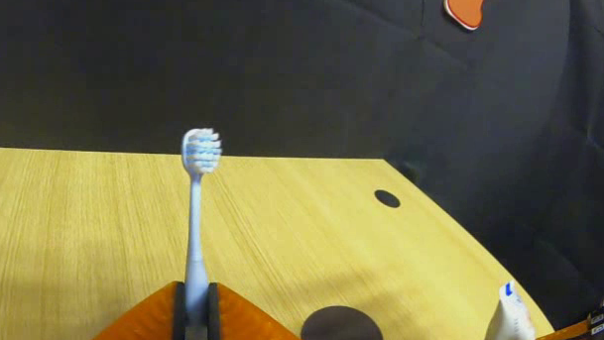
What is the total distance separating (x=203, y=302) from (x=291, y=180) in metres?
0.43

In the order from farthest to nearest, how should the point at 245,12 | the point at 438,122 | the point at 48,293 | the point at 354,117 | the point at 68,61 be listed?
the point at 438,122 → the point at 354,117 → the point at 245,12 → the point at 68,61 → the point at 48,293

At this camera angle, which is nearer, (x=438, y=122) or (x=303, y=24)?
(x=303, y=24)

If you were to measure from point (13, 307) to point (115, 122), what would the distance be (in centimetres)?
30.1

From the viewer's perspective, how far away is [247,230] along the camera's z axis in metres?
0.40

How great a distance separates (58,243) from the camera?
0.807ft

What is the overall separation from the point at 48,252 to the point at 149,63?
0.28m

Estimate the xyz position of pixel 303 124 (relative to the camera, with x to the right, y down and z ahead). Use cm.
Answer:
(0.5, -8.8, 54.4)

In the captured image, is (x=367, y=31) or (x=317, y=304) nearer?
(x=317, y=304)

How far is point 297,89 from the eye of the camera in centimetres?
48.0

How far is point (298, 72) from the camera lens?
456 millimetres

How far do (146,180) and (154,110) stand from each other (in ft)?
0.37

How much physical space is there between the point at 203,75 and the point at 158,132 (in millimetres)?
116

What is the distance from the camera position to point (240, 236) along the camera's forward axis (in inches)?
15.13

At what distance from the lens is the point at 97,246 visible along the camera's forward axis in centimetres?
27.1

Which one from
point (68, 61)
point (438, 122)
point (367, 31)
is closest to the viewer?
point (68, 61)

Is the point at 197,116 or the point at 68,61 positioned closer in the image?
the point at 68,61

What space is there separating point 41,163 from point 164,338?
396 millimetres

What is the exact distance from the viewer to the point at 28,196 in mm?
269

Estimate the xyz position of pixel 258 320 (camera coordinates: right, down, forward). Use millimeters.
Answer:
(-12, 64, 107)

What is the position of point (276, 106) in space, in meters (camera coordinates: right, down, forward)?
(-0.038, -0.111, 0.483)

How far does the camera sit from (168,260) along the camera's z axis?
303mm

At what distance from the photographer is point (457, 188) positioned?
103.2 centimetres
